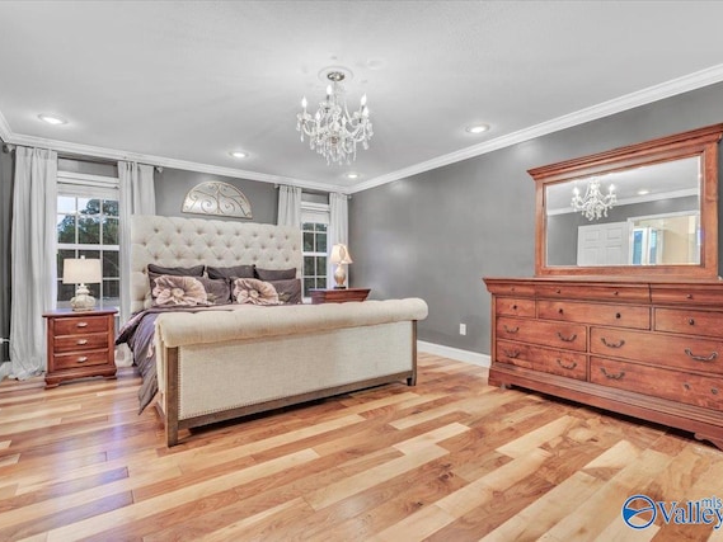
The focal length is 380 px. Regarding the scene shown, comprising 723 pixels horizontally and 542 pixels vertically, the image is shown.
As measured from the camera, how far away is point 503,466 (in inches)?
78.1

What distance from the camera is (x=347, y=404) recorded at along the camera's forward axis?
286 cm

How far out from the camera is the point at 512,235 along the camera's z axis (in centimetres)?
385

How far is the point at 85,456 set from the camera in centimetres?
200

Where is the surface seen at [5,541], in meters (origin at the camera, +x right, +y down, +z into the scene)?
(-1.32, 1.00, 1.35)

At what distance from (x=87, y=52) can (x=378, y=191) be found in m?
3.83

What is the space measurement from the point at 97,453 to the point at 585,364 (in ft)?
10.6

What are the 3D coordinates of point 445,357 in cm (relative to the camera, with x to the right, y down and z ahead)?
(98, 101, 446)

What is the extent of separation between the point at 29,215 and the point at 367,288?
4.04m

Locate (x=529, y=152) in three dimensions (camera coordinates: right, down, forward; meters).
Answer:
(1.62, -1.15, 3.73)

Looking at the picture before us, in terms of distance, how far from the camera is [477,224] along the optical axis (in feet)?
13.7

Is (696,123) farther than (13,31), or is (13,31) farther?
(696,123)

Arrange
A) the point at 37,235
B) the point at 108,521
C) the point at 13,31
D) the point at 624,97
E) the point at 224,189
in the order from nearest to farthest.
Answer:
the point at 108,521 < the point at 13,31 < the point at 624,97 < the point at 37,235 < the point at 224,189

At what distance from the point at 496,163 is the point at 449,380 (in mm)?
2277

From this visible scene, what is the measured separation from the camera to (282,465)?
6.39 ft

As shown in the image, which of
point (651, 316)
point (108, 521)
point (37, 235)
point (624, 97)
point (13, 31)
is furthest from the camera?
point (37, 235)

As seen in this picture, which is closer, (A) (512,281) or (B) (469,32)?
(B) (469,32)

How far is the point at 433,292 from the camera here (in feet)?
15.4

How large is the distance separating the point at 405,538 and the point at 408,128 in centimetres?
322

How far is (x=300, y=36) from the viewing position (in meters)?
2.16

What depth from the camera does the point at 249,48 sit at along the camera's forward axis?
227 cm

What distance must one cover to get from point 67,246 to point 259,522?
397cm

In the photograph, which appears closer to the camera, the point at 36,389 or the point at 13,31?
the point at 13,31
